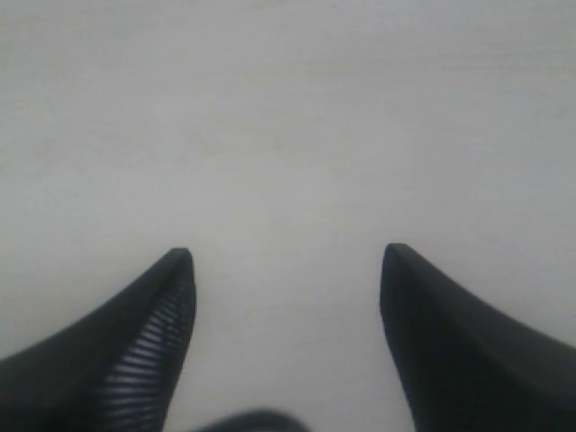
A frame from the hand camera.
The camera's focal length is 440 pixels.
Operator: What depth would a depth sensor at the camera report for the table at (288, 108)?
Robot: 18.0 cm
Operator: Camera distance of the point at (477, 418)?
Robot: 6.0 cm
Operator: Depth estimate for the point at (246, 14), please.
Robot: 19.2 cm
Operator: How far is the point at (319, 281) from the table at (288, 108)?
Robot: 7.0 cm
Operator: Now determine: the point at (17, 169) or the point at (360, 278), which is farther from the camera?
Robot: the point at (17, 169)
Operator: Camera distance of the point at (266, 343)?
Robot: 16.5 cm
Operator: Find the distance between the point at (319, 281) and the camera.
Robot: 16.4 cm
